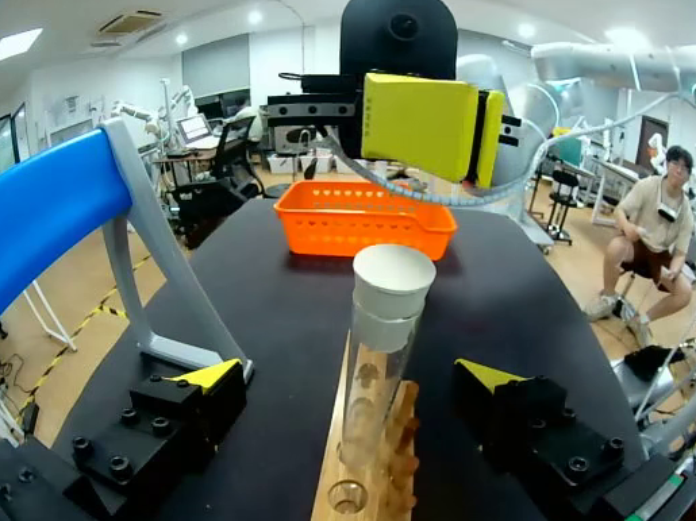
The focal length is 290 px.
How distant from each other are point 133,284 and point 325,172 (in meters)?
3.592

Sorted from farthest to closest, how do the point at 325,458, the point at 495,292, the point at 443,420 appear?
the point at 495,292
the point at 443,420
the point at 325,458

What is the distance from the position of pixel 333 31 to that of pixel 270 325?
17.382ft

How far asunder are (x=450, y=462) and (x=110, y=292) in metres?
2.251

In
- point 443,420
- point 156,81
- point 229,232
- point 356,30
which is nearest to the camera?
point 356,30

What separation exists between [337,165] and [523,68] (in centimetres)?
422.5

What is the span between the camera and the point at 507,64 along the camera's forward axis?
12.427 ft

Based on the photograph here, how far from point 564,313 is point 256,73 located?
5.859 m

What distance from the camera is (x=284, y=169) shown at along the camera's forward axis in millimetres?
3652

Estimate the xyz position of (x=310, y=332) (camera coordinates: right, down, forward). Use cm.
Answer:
(-4.6, 8.8, 34.1)

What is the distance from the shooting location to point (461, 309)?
0.373 m

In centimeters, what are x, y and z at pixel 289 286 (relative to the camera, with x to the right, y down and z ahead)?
(-8.6, 3.9, 41.7)

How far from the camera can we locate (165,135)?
2.090 metres

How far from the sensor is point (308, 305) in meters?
0.382

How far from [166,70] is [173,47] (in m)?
0.578

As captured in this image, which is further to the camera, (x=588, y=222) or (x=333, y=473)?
(x=588, y=222)

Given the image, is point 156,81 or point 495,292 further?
point 156,81

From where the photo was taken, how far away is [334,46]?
3948mm

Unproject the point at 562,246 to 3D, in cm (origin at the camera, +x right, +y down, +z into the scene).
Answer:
(197.3, -12.8, 209.6)

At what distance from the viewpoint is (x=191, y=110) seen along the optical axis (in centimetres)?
250.7

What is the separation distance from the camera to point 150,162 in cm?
356.8

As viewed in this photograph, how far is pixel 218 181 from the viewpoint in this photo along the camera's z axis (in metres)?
1.348

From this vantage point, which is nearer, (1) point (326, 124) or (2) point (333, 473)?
(1) point (326, 124)
